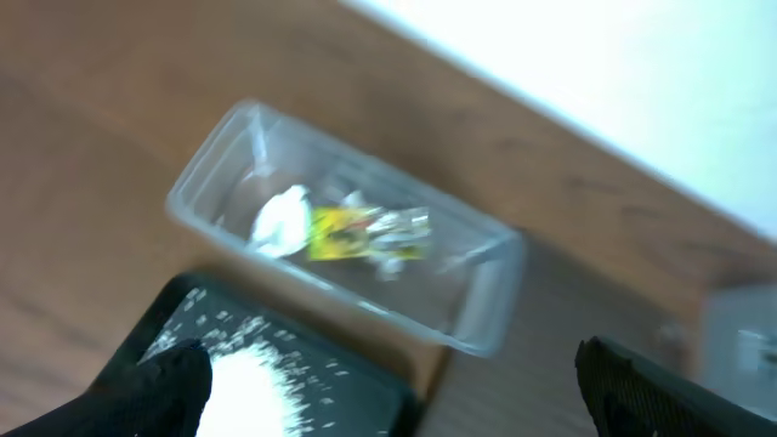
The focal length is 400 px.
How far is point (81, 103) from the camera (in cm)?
44.2
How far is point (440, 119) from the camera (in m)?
0.56
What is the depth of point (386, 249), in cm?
35.6
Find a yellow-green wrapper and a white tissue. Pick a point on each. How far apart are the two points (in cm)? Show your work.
Yellow-green wrapper: at (340, 233), depth ≈ 41.9 cm
White tissue: at (279, 221), depth ≈ 40.9 cm
Difference in the image plane ≈ 6.3 cm
Depth difference = 41.9 − 40.9 = 1.0 cm
Distance = √(difference in the image plane² + depth difference²) = √(6.3² + 1.0²) = 6.4 cm
